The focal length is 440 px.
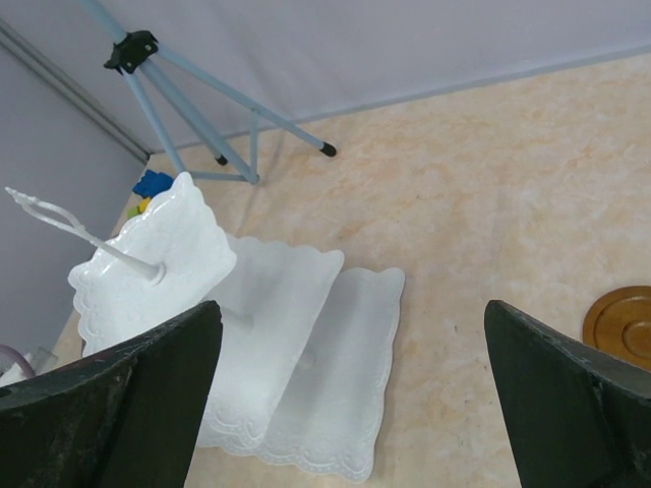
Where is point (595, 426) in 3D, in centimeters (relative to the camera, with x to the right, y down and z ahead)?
(4.9, 3.3, 7.5)

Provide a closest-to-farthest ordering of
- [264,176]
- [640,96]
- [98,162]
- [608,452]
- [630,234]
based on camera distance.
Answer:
[608,452] → [630,234] → [640,96] → [264,176] → [98,162]

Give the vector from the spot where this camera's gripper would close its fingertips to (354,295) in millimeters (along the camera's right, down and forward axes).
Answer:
(29, 46, 427)

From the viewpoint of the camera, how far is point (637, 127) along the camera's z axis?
51.3cm

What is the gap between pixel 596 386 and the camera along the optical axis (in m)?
0.075

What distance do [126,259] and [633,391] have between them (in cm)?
35.4

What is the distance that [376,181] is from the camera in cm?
67.2

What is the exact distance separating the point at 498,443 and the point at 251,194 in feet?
1.841

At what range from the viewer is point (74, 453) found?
75mm

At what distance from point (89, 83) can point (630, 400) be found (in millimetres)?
1058

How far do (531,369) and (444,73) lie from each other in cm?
69.3

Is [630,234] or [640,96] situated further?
[640,96]

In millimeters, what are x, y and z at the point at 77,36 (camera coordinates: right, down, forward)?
(-440, -371, 822)

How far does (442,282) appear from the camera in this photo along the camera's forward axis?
53.2cm

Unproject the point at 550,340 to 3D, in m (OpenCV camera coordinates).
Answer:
(0.054, 0.023, 0.100)

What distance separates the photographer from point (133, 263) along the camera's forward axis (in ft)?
1.182

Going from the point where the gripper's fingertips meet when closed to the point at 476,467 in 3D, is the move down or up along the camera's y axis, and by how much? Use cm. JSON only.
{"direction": "down", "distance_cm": 19.7}

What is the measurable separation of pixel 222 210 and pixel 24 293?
395mm

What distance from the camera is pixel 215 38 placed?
76.1 centimetres

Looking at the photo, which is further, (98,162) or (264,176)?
(98,162)

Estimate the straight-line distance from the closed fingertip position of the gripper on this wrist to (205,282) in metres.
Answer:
0.216

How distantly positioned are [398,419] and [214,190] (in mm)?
560

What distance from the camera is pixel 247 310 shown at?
47.8cm

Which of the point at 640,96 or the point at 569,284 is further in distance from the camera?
the point at 640,96

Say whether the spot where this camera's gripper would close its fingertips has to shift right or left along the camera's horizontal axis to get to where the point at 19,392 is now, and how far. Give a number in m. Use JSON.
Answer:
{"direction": "left", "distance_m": 0.061}

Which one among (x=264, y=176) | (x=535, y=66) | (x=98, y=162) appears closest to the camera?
(x=535, y=66)

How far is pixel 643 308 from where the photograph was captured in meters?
0.405
